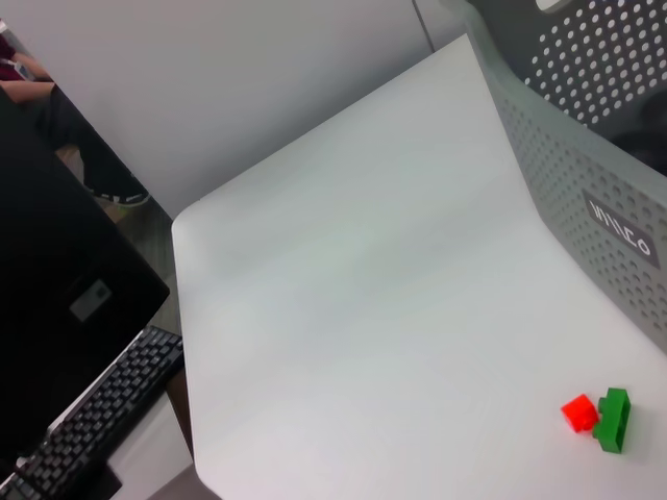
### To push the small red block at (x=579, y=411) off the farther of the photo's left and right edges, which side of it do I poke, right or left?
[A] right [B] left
A

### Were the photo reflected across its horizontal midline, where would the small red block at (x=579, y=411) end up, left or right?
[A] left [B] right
B

